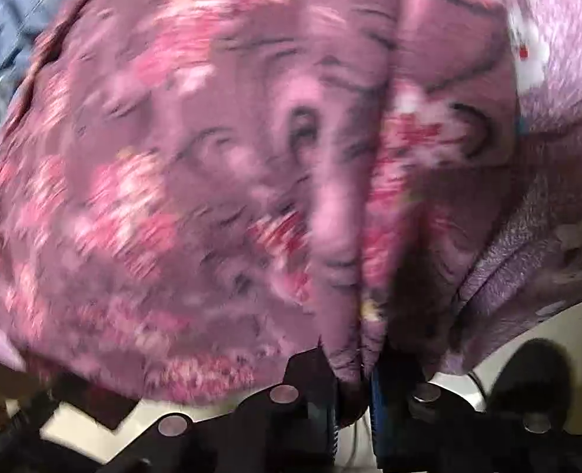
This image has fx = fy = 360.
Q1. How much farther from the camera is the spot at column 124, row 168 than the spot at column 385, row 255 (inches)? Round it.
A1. around 2 inches

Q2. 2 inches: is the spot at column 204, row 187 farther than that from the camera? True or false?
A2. true

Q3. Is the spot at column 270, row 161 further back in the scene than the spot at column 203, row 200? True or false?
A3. false

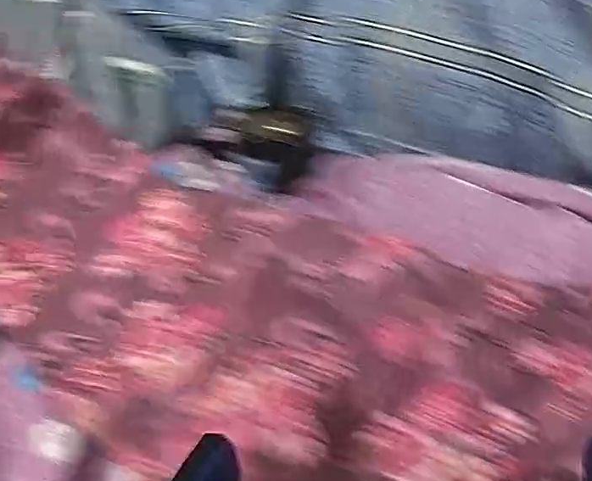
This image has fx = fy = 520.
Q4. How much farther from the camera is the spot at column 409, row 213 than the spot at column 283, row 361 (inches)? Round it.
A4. around 4 inches

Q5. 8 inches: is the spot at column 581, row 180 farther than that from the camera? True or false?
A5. true

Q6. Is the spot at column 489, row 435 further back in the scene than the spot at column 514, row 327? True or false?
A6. false

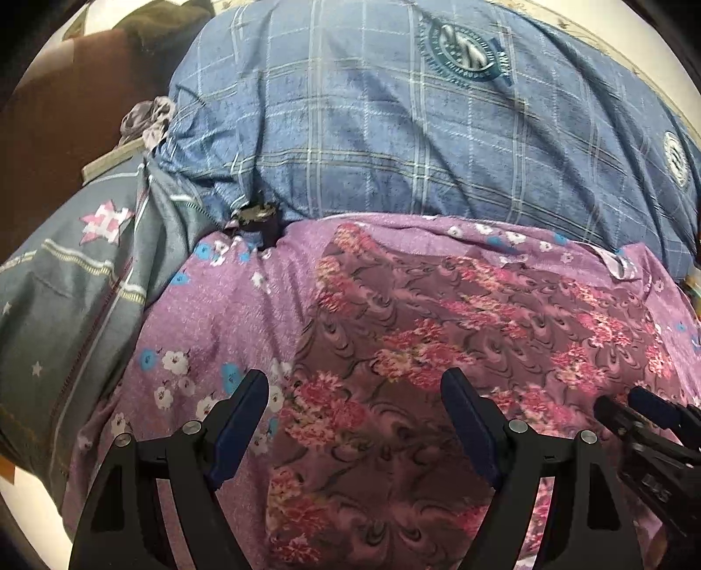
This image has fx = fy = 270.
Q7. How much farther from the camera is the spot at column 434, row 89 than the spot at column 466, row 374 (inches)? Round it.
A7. around 5 inches

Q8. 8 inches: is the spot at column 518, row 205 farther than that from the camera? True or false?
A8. true

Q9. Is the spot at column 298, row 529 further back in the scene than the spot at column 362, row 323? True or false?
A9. false

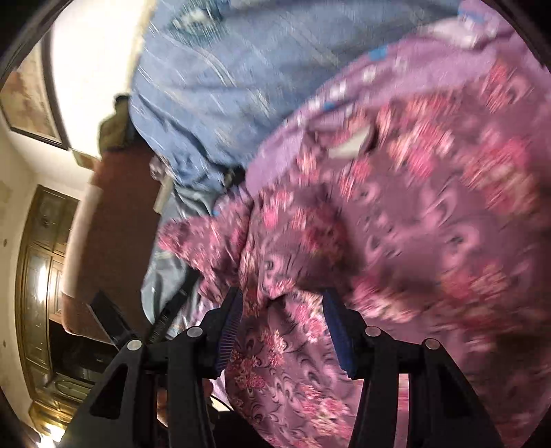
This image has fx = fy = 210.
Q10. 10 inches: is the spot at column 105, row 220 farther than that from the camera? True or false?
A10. true

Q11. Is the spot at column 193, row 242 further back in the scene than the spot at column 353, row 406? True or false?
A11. true

